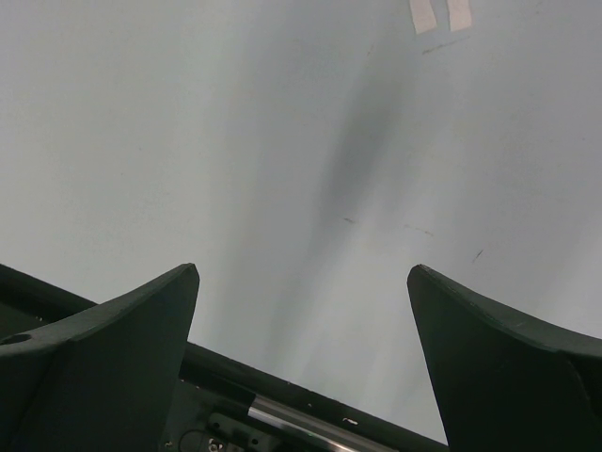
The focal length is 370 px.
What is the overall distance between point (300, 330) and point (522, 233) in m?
0.199

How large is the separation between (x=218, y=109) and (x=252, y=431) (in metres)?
0.301

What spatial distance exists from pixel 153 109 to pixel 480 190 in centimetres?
27.1

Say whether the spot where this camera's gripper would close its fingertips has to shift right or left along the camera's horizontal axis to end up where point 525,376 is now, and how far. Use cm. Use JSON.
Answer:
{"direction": "right", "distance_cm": 4.4}

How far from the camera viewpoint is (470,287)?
29.6 centimetres

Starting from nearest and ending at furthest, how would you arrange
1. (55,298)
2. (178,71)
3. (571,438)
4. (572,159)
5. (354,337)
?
(571,438)
(572,159)
(178,71)
(354,337)
(55,298)

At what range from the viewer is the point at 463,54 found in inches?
10.22

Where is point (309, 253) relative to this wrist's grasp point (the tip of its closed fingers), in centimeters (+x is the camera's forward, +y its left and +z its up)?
(16.3, -0.5, -0.5)

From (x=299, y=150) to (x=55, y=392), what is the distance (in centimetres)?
25.0

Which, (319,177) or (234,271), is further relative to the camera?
(234,271)

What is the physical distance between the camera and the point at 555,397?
0.063 m

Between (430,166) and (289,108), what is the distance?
0.118 m

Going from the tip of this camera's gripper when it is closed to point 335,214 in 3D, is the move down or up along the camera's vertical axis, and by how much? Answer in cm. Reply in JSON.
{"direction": "up", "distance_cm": 2.8}

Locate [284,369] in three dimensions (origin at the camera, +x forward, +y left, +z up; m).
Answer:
(0.343, 0.019, -0.132)

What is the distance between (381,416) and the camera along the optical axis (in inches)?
13.28

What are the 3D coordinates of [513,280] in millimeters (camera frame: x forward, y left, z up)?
(289, -165, -41)

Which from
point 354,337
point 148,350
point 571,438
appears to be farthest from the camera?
point 354,337

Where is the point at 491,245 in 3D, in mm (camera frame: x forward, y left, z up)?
(286, -146, -13)

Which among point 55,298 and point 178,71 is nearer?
point 178,71

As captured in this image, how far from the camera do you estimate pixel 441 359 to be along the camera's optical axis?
11.4 centimetres

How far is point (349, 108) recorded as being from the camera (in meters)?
0.281

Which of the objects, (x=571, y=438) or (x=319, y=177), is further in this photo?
(x=319, y=177)

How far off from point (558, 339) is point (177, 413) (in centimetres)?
37.9

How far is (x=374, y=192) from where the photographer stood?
11.49 inches

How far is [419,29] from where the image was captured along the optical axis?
260 mm

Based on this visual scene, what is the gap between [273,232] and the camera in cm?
31.4

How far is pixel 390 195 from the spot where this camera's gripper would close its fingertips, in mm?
163
